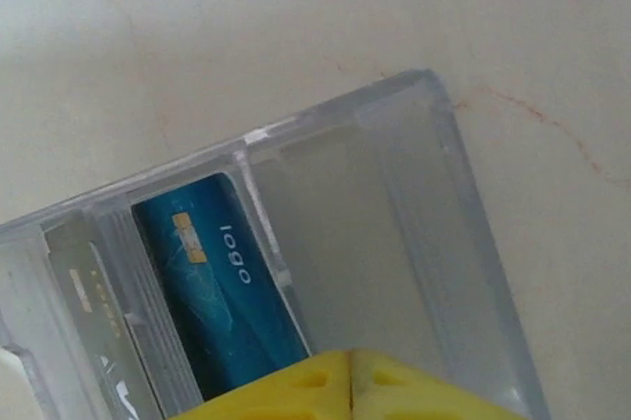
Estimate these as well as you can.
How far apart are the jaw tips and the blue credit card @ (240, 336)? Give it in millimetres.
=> around 25 millimetres
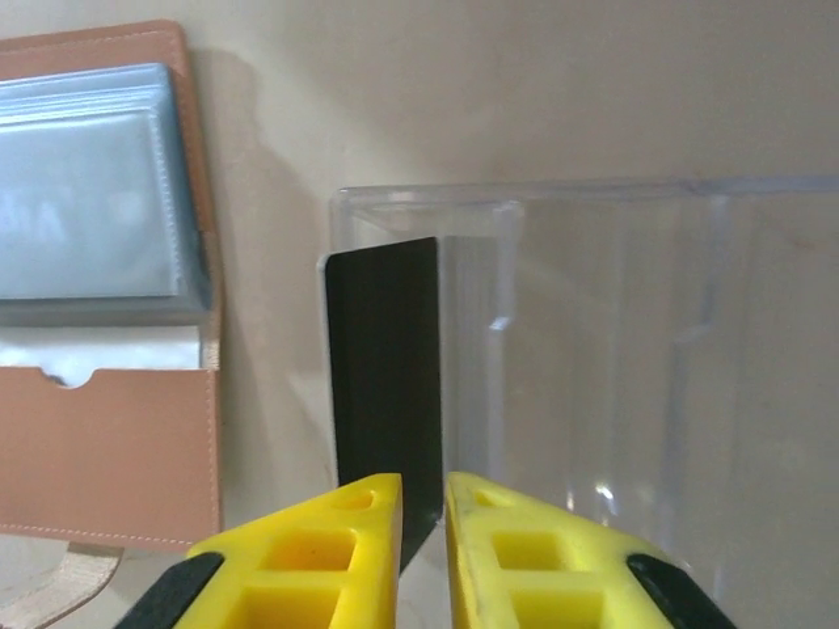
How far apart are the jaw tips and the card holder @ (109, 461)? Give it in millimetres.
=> around 127 millimetres
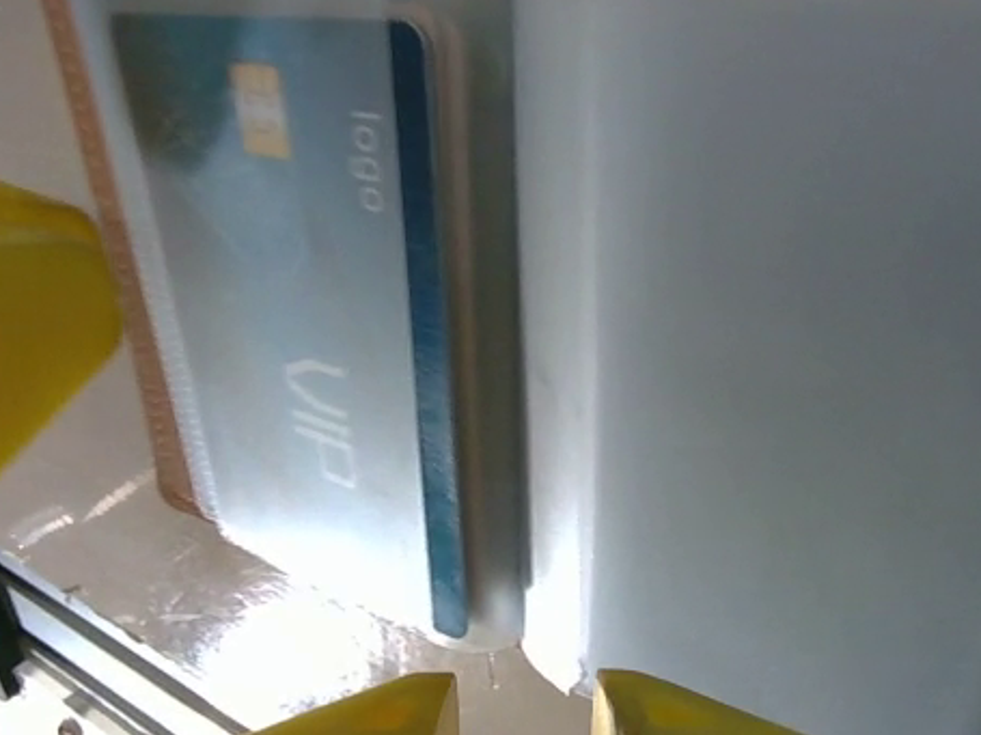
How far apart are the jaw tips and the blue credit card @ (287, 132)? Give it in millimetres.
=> around 75 millimetres
